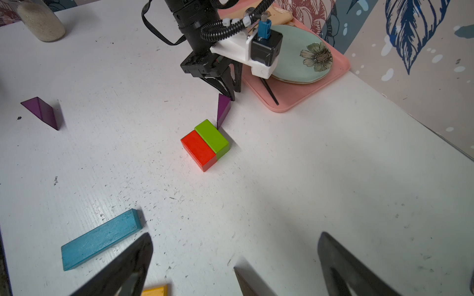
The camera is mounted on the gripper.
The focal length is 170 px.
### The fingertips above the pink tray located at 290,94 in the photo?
Nope

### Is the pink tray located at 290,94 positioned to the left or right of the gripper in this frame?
Right

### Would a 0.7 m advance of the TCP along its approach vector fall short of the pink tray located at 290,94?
Nope

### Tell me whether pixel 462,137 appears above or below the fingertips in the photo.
Above

